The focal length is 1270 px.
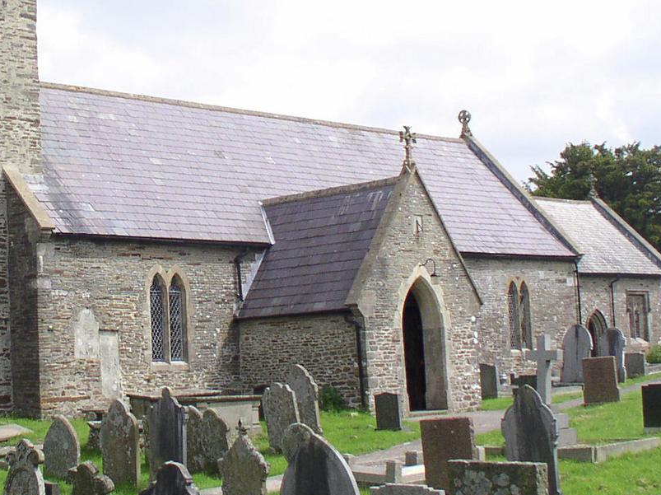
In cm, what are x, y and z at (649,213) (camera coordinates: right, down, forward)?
(1445, -164, 6063)

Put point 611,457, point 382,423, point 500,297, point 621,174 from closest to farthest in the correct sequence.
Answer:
point 611,457, point 382,423, point 500,297, point 621,174

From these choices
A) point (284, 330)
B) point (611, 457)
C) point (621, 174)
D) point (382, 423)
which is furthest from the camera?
point (621, 174)

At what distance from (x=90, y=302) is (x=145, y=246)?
1872mm

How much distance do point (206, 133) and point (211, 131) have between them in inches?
12.9

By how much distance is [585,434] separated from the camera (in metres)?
21.4

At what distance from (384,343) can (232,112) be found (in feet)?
32.8

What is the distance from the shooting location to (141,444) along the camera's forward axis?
19473 millimetres

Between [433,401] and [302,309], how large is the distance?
11.3ft

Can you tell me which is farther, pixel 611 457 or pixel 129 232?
pixel 129 232

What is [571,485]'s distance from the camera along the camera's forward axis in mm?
15897

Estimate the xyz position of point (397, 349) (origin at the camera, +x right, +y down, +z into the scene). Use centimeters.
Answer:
(135, 207, 2674)

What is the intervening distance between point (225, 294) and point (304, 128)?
8359 mm

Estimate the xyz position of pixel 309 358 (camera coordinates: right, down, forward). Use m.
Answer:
(-0.46, 2.33, 27.20)

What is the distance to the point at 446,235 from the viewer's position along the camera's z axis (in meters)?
28.5

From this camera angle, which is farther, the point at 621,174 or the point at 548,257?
the point at 621,174

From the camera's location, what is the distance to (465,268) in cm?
2873

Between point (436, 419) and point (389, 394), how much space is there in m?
7.69

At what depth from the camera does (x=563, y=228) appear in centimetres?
4007

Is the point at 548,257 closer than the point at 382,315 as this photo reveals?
No

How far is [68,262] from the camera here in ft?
83.2

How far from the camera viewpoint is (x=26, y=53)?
26172mm

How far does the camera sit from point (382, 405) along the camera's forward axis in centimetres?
2265
